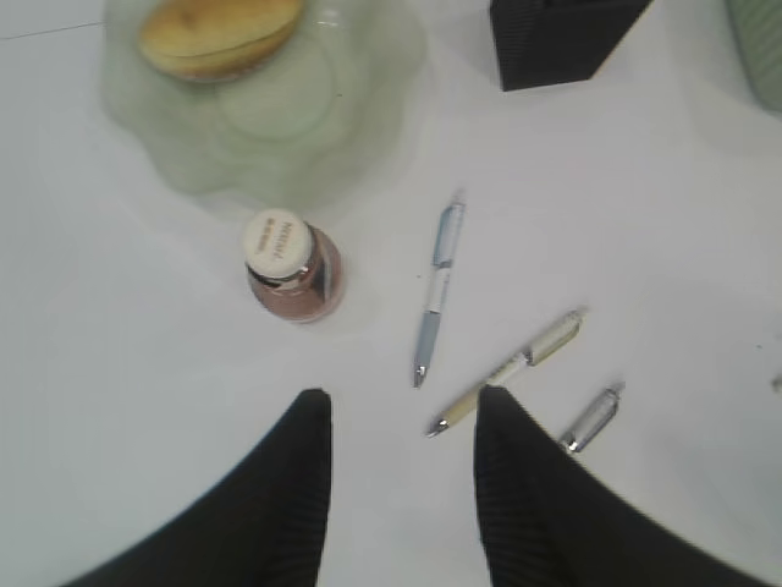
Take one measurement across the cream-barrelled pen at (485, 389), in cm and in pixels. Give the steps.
True size ≈ 14.0 cm
Edges: (427, 434), (581, 317)
Size in the image = √((581 − 427)² + (434 − 317)²) = 193 px
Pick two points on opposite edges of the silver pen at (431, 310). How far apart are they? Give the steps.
True size ≈ 14.7 cm
Edges: (415, 386), (457, 192)
Size in the image = √((457 − 415)² + (386 − 192)²) = 198 px
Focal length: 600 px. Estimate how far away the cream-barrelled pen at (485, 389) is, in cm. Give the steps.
Depth = focal length × true size / size in the image = 600 × 14.0 / 193 = 43.5 cm
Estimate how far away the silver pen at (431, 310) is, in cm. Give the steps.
Depth = focal length × true size / size in the image = 600 × 14.7 / 198 = 44.5 cm
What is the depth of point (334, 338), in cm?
43.2
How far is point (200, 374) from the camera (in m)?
0.425
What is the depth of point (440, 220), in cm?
44.6
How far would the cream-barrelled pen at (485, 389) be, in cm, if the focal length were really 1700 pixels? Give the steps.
Depth = focal length × true size / size in the image = 1700 × 14.0 / 193 = 123.3 cm
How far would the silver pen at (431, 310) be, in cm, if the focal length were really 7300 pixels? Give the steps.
Depth = focal length × true size / size in the image = 7300 × 14.7 / 198 = 542.0 cm
